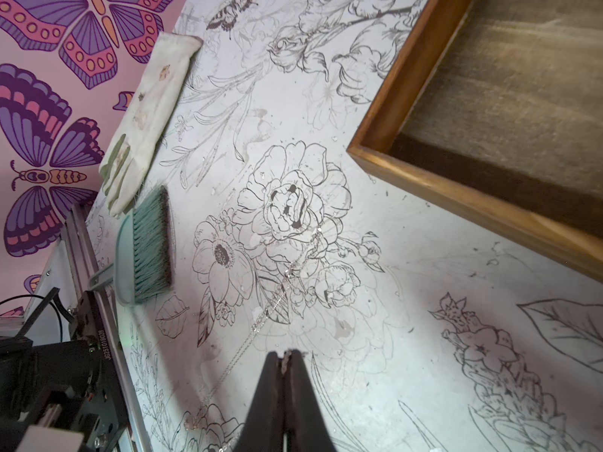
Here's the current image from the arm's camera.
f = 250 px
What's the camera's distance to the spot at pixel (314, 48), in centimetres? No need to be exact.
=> 22 centimetres.
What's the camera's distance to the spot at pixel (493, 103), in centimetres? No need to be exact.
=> 15 centimetres.
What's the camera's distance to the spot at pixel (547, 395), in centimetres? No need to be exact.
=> 12 centimetres.
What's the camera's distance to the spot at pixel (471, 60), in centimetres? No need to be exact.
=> 15 centimetres.
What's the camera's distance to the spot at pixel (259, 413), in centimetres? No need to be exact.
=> 7 centimetres.
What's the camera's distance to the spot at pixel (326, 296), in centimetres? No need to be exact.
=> 18 centimetres.
